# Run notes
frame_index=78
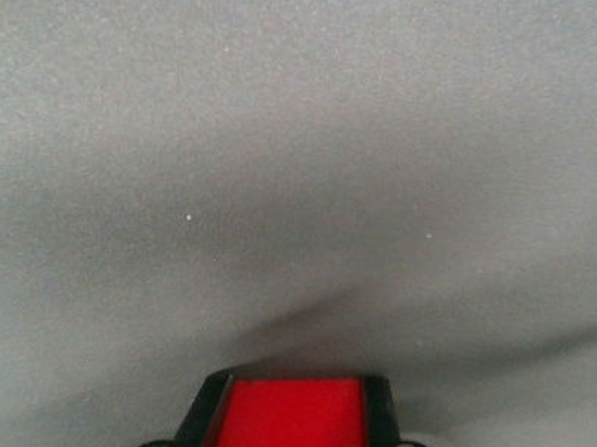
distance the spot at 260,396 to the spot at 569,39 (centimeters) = 11.3
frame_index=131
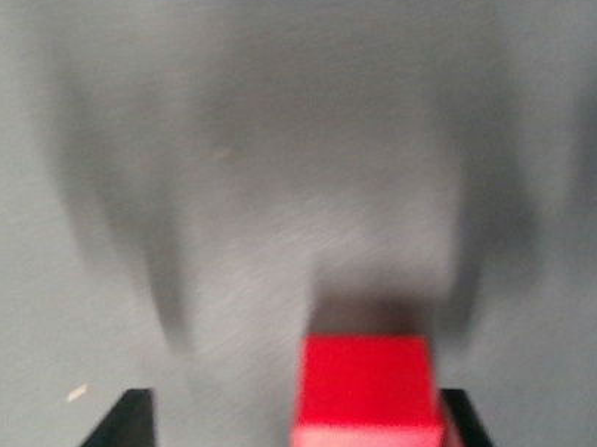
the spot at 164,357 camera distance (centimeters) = 16.6
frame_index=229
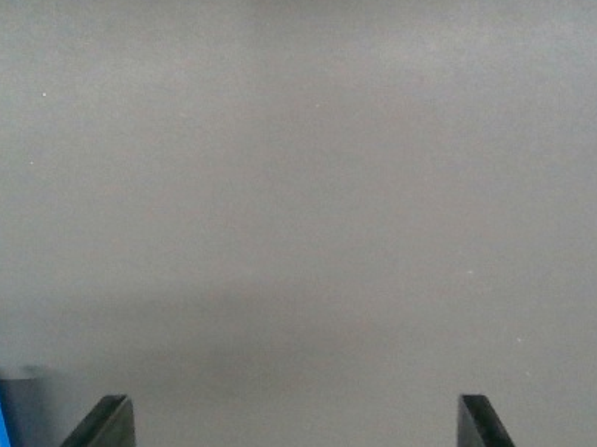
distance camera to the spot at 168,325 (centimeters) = 59.6
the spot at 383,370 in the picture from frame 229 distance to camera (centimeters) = 58.4
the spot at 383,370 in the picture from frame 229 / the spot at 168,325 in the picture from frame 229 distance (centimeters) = 22.6
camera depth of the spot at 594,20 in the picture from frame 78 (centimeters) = 12.4
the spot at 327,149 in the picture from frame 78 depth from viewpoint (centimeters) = 13.5
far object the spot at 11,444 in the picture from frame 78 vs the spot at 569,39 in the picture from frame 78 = spot at 11,444 in the picture from frame 78
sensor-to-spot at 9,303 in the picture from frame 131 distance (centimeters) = 16.1
